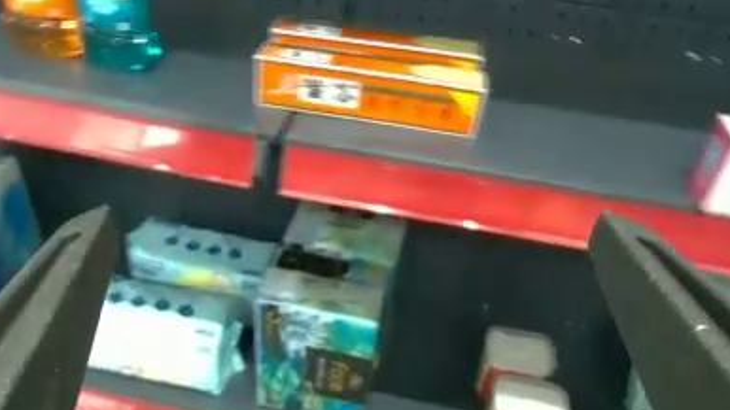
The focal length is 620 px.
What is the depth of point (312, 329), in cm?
65.3
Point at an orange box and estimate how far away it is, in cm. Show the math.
Pixel: (418, 95)
Edge pixels: (256, 70), (482, 104)
Size in pixels = sqrt((482 - 256)**2 + (104 - 70)**2) = 229 px
Real size ~ 18.7 cm
Distance = focal length * real size / size in pixels = 620 * 18.7 / 229 = 50.6 cm
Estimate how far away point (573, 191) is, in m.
0.461
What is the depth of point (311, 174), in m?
0.489
